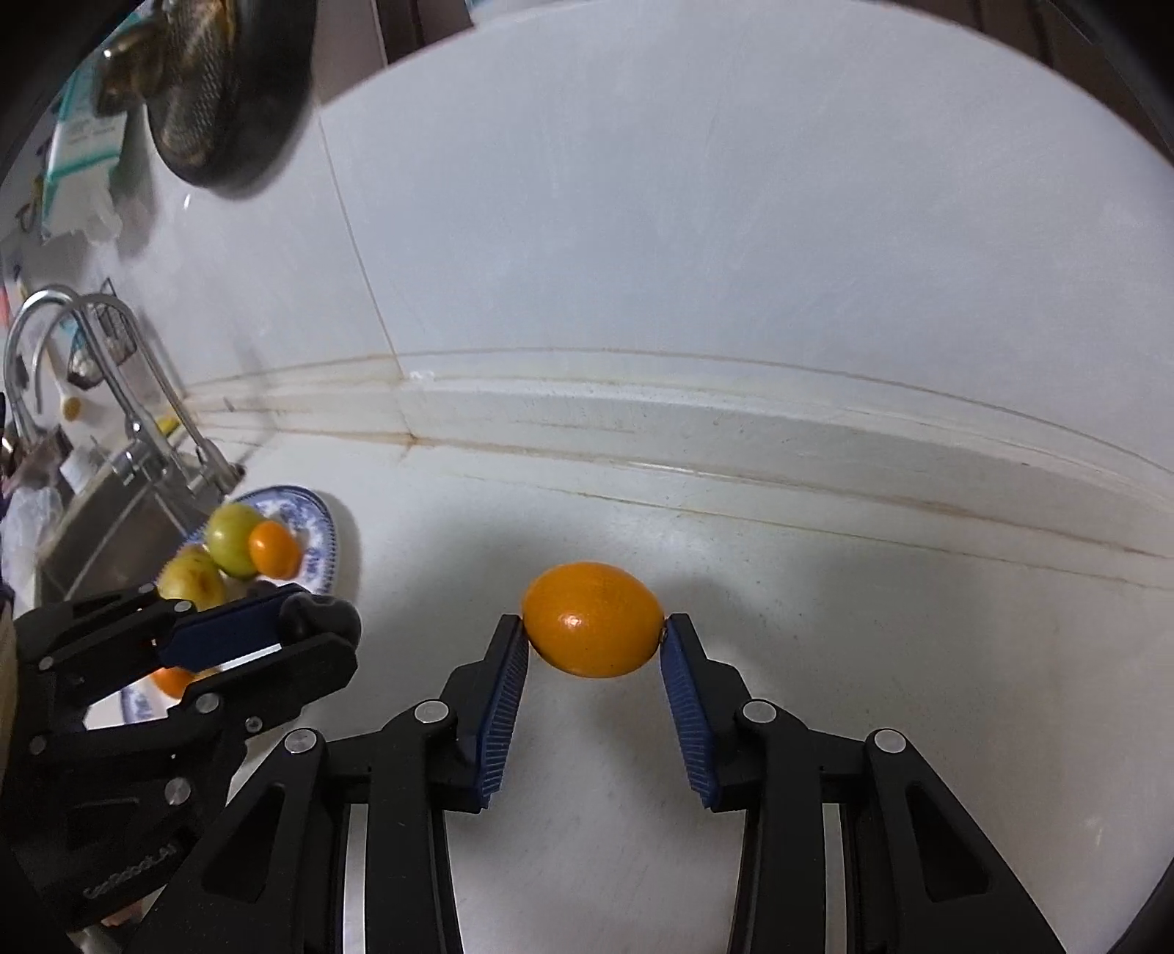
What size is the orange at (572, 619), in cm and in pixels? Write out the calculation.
Actual span ≈ 3.5 cm
Opposite edges: (523, 619), (662, 619)
Span in the image = 662 - 523 = 139 px
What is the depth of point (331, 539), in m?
0.23
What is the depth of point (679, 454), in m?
0.24
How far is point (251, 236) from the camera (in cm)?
22.6
